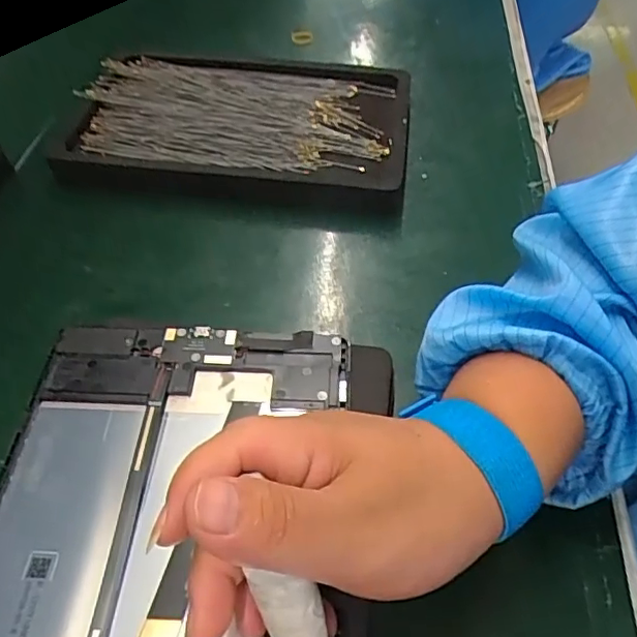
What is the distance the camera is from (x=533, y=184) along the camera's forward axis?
407mm

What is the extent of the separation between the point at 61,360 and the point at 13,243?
0.445 feet

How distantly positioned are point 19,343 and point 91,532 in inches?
5.99

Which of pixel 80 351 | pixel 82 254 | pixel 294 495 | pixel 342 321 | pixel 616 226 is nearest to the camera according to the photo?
pixel 294 495

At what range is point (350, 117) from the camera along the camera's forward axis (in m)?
0.454

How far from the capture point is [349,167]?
0.415m

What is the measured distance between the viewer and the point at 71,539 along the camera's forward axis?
0.233 m

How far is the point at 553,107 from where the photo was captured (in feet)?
3.338

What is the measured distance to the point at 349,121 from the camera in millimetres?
451

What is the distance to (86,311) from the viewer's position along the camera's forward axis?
1.127ft

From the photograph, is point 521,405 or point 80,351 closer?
point 521,405

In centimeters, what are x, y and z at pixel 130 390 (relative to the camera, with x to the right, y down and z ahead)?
(-9.0, 3.4, 27.5)

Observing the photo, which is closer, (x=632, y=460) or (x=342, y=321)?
(x=632, y=460)

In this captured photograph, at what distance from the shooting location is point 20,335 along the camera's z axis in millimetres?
343

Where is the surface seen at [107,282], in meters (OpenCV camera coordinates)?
(-0.131, -0.022, 0.357)

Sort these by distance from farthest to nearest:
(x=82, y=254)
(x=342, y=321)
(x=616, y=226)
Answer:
(x=82, y=254) → (x=342, y=321) → (x=616, y=226)

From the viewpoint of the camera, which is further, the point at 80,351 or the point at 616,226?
the point at 80,351

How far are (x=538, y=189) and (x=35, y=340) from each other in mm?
344

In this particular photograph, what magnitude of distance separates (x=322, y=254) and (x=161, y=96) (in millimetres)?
216

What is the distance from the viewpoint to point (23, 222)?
0.385 metres

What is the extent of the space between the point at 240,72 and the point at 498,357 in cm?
35.6

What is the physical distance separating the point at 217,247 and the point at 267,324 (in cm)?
7.5

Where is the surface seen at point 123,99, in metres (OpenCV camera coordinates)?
(-0.157, -0.176, 0.464)
